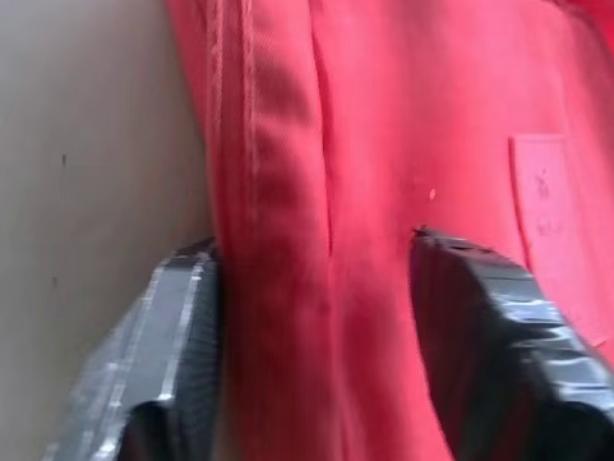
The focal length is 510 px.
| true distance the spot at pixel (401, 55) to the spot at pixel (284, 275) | 80 millimetres |
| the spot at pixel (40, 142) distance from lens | 91 millimetres |
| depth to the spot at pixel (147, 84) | 108 millimetres |
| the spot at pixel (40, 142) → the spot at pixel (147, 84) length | 27 millimetres |
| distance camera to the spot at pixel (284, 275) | 89 millimetres |
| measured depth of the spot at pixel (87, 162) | 95 millimetres |
